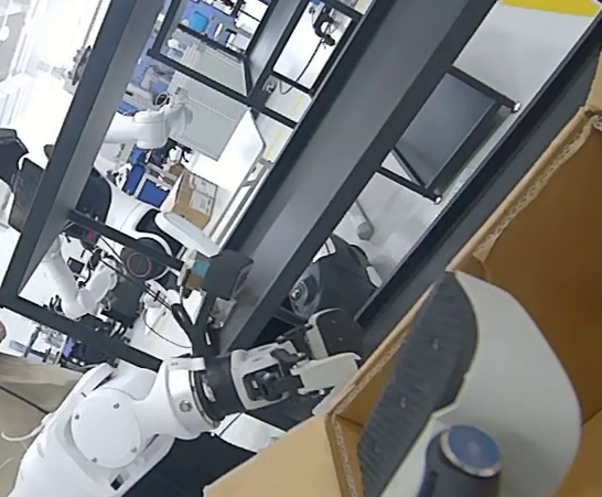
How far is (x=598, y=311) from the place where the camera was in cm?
35.6

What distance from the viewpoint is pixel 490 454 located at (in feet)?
0.250

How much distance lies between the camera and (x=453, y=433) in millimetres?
78

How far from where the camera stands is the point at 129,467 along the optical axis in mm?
487

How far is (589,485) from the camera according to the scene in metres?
0.370

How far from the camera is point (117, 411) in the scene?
473 millimetres

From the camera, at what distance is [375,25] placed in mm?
842

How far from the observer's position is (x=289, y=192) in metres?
0.868

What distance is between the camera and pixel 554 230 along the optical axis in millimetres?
328

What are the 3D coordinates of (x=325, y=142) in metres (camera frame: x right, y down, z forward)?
(0.034, -0.143, 0.809)
